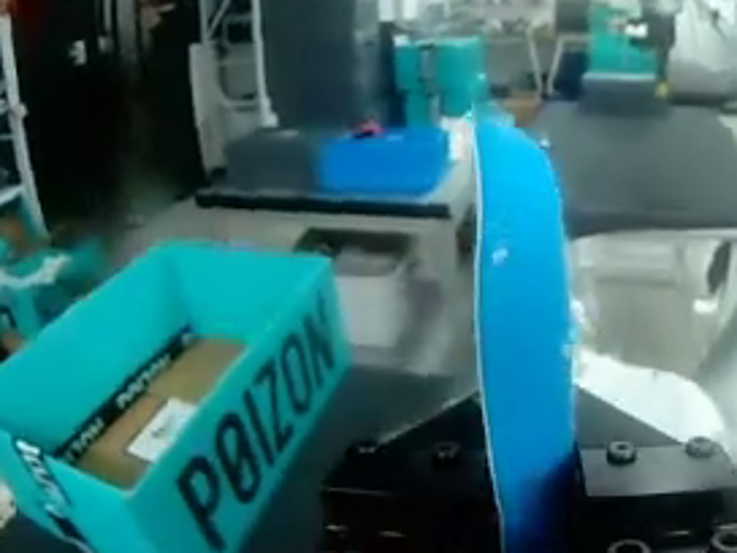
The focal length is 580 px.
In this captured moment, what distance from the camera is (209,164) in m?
4.547

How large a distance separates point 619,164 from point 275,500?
128.5cm

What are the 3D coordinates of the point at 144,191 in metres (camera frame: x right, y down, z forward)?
(-1.833, -0.602, 4.348)

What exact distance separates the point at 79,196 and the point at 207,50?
1.560 m

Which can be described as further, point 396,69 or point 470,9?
point 470,9

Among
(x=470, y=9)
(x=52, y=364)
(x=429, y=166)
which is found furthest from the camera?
(x=470, y=9)

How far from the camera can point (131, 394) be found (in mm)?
733

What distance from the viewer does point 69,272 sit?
1.741 metres

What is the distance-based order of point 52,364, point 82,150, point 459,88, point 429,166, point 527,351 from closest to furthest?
point 527,351 < point 52,364 < point 429,166 < point 459,88 < point 82,150

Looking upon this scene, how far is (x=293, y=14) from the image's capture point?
5.571 ft

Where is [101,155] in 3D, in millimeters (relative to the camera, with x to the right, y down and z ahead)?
(-2126, -816, 4052)

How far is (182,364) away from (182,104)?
4284 mm

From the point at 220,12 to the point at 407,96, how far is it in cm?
305.5

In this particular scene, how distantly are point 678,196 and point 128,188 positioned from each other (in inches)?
161.42

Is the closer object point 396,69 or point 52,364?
point 52,364

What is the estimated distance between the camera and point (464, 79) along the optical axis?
6.575 ft

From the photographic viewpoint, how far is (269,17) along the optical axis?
173.1 centimetres

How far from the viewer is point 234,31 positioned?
4.364 metres

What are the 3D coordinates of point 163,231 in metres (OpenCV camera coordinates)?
(-1.453, -0.260, 3.846)

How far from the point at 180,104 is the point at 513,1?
3.114 m

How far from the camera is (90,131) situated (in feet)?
12.930

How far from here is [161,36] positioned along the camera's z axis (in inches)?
173.17

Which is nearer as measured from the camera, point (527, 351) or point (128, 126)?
point (527, 351)
